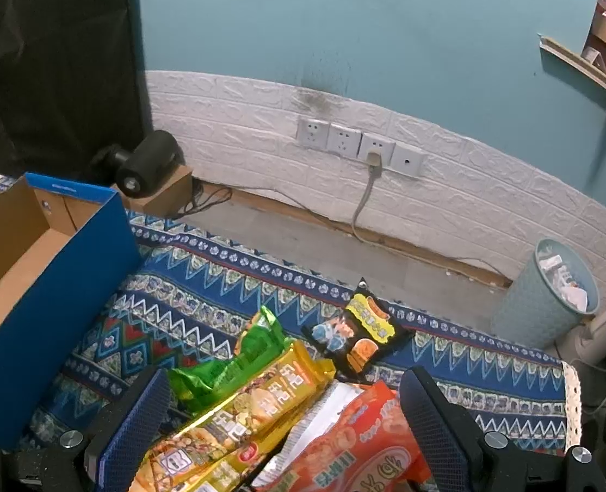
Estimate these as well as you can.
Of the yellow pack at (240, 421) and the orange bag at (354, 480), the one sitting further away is the yellow pack.
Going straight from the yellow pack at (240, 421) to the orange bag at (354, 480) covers 10.1 centimetres.
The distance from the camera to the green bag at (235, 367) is 27.7 centimetres.
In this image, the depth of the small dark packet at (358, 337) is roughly 32.5 centimetres.
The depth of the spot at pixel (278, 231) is 101.2 centimetres.
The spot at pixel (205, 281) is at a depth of 38.9 centimetres.
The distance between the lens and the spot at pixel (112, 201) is 32.9 centimetres.
